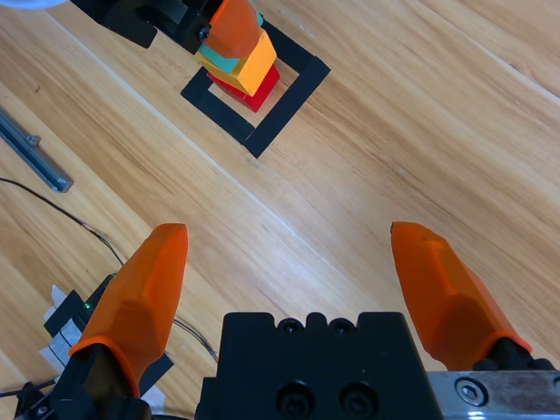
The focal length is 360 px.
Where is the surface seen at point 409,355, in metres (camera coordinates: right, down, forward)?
(0.027, 0.030, 0.072)

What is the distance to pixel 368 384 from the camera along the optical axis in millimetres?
67

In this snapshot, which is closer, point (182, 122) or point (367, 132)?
point (367, 132)

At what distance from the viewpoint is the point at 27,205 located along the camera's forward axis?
37.9cm

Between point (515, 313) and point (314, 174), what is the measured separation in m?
0.199

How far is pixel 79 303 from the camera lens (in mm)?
364

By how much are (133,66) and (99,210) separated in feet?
0.490

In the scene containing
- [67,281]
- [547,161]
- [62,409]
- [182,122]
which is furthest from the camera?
[67,281]

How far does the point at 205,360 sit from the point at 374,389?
1.001ft

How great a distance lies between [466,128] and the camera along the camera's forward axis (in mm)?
294

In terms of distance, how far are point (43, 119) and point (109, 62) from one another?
0.097 meters

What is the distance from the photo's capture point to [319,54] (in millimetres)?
318

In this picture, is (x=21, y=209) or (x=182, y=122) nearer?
(x=182, y=122)

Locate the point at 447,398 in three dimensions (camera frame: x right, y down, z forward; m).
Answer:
(0.034, 0.038, 0.071)

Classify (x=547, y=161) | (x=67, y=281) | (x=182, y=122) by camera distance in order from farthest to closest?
(x=67, y=281), (x=182, y=122), (x=547, y=161)

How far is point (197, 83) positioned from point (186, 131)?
0.154 feet

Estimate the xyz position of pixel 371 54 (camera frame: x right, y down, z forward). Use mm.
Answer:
(79, -134, 309)

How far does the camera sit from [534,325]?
282 millimetres

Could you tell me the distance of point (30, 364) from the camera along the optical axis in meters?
0.376

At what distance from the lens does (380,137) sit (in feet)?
1.008

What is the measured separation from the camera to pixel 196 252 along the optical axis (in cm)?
33.9

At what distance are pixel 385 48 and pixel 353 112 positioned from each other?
2.39 inches
